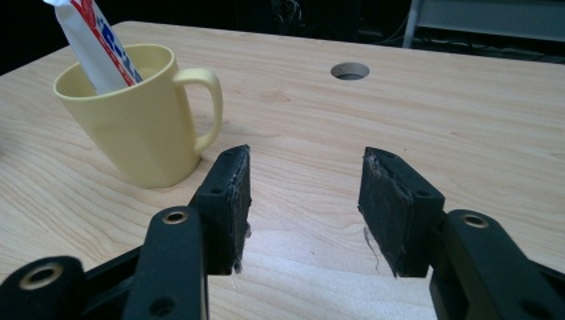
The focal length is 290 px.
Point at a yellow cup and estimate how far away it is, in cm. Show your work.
Position in the image: (136, 122)
Edges: (98, 147), (190, 69)
Apparent span = sqrt((190 - 98)^2 + (147 - 69)^2) = 121 px
Real span ≈ 9.1 cm
Distance from the camera = focal length * real span / apparent span = 290 * 9.1 / 121 = 21.8 cm
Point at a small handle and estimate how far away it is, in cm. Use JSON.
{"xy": [196, 76], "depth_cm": 21.4}
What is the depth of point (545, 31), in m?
1.261
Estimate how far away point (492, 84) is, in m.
0.325
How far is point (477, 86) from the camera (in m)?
0.327
